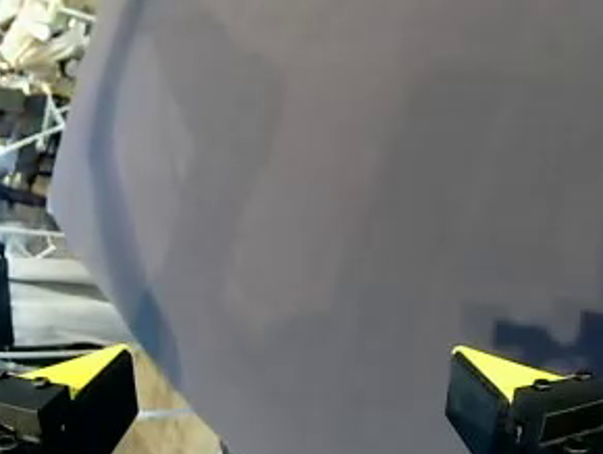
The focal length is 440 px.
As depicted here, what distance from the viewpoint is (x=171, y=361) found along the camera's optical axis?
1.692 ft

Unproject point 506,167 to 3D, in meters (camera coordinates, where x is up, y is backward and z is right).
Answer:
(0.037, -0.266, 0.136)

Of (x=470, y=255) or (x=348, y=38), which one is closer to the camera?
(x=470, y=255)

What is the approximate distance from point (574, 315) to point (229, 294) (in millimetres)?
324

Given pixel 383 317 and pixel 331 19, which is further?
pixel 331 19

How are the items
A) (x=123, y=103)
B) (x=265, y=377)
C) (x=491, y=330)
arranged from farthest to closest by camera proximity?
1. (x=123, y=103)
2. (x=265, y=377)
3. (x=491, y=330)

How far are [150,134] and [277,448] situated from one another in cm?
44.3

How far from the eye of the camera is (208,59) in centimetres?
50.2

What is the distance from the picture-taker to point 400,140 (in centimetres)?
32.2

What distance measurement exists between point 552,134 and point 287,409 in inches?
12.49

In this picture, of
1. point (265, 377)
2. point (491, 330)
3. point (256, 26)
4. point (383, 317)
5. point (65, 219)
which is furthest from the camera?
point (65, 219)

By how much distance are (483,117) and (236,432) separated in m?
0.384

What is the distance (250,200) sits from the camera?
0.431 metres

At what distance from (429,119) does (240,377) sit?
1.006 feet

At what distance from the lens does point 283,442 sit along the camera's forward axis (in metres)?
0.382

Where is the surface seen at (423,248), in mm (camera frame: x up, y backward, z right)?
(-16, -305, 87)

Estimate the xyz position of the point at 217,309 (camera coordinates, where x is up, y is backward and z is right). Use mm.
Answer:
(-89, -459, -90)

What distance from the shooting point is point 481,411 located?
89mm

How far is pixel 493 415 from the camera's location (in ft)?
0.270

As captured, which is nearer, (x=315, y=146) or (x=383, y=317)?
(x=383, y=317)

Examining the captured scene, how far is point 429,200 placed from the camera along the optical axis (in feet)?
0.996

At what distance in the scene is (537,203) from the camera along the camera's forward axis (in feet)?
0.821

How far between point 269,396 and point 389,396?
13.4 centimetres
